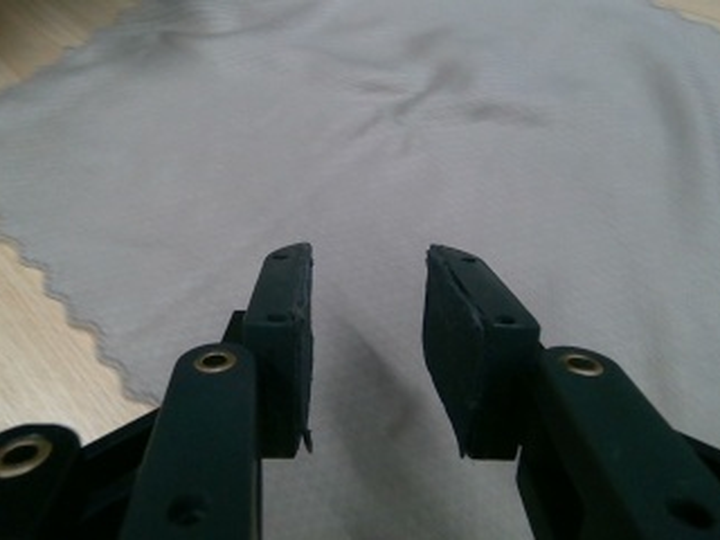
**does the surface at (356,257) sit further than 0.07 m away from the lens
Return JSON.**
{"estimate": true}

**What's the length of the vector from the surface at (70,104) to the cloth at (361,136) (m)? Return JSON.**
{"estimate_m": 0.107}

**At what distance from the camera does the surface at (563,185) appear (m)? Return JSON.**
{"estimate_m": 0.158}

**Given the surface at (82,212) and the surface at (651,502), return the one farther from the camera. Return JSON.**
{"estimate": "surface at (82,212)"}

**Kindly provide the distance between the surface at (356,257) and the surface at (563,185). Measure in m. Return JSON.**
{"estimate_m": 0.071}

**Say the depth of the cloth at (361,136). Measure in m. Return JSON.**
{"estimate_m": 0.166}

